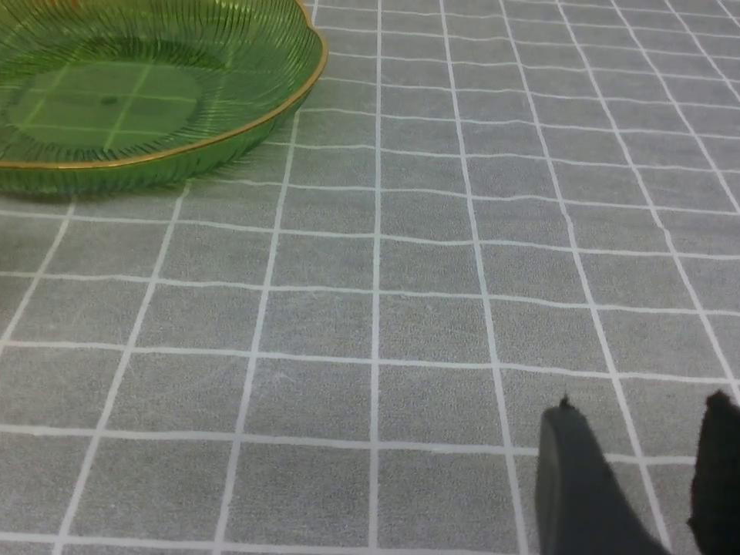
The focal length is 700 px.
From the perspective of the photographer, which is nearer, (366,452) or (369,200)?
(366,452)

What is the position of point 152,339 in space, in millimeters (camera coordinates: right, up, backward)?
(-87, -25, -280)

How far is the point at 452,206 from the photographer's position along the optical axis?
36.0 centimetres

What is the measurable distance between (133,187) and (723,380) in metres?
0.275

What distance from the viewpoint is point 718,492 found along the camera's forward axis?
10.1cm

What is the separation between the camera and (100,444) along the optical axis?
0.242 m

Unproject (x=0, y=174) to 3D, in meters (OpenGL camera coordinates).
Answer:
(-0.163, 0.045, -0.311)

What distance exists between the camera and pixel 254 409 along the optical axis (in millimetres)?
256

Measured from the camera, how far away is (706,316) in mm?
306

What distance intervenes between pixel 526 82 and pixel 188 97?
0.220 metres

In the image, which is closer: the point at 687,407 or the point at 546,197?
the point at 687,407

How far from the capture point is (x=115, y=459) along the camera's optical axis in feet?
0.781

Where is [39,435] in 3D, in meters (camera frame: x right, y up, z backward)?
(-0.115, -0.055, -0.243)

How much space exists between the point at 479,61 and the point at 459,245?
0.212 metres

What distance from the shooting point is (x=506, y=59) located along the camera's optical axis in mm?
499

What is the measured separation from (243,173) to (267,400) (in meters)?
0.154

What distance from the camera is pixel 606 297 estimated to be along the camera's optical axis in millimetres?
313

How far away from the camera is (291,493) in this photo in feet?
0.760

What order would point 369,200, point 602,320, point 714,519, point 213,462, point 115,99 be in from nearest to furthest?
1. point 714,519
2. point 213,462
3. point 602,320
4. point 369,200
5. point 115,99

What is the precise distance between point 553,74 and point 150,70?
0.876 feet

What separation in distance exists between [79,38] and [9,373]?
11.04 inches

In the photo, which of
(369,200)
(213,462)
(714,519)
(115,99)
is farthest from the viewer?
(115,99)

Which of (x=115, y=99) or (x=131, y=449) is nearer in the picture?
(x=131, y=449)
